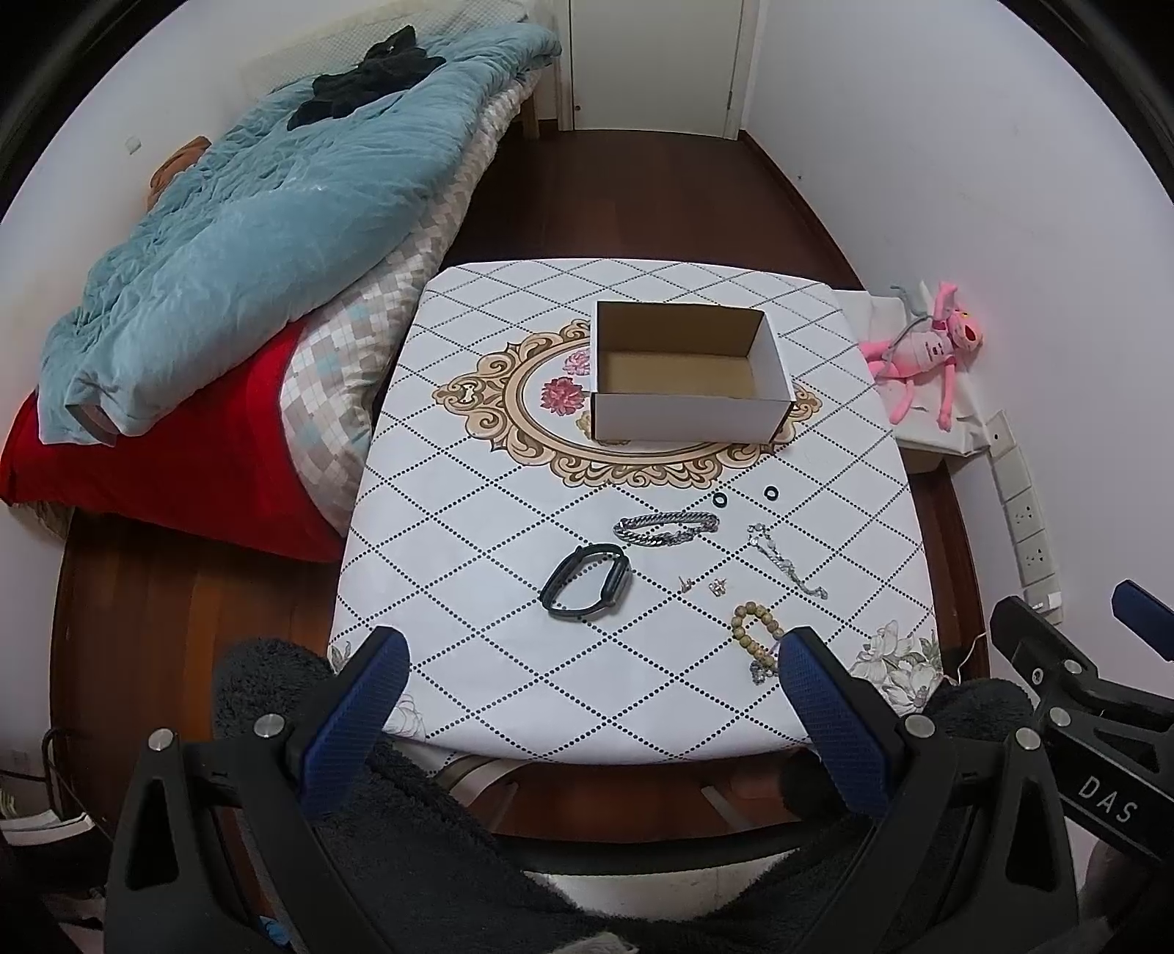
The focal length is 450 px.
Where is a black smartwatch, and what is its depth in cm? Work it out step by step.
Pixel: (621, 568)
Edges: (554, 617), (621, 549)
Size in pixels = √((621 - 554)² + (617 - 549)²) = 95 px
Physical size ≈ 8.0 cm
Distance from the camera = focal length · physical size / size in pixels = 450 · 8.0 / 95 = 37.9 cm
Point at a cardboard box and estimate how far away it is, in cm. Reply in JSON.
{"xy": [674, 372], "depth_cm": 45.5}
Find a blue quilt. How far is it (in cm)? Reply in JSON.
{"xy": [279, 216], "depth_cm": 37.8}
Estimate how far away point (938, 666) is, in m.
0.321
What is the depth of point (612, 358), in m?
0.463
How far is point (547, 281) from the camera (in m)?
0.524
